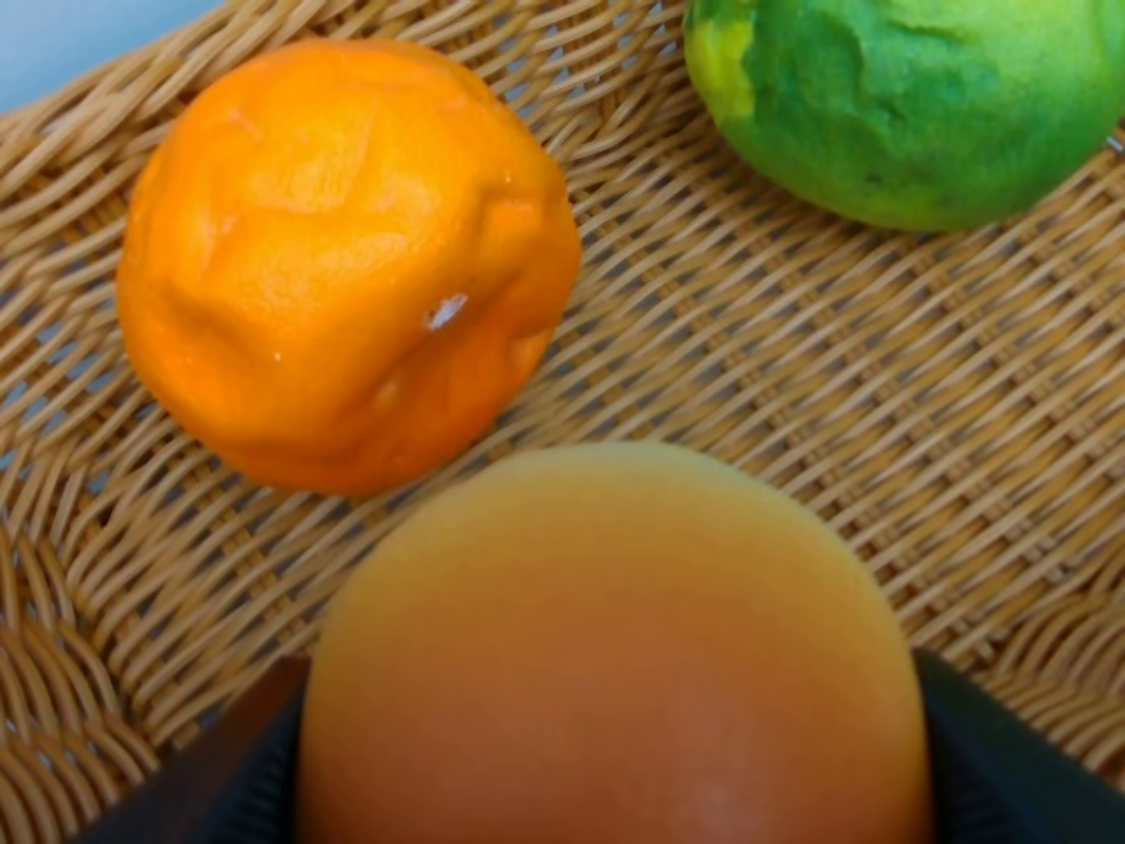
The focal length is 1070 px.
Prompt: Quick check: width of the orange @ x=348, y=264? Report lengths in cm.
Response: 6.9 centimetres

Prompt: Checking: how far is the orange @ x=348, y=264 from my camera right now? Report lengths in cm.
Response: 15.4 centimetres

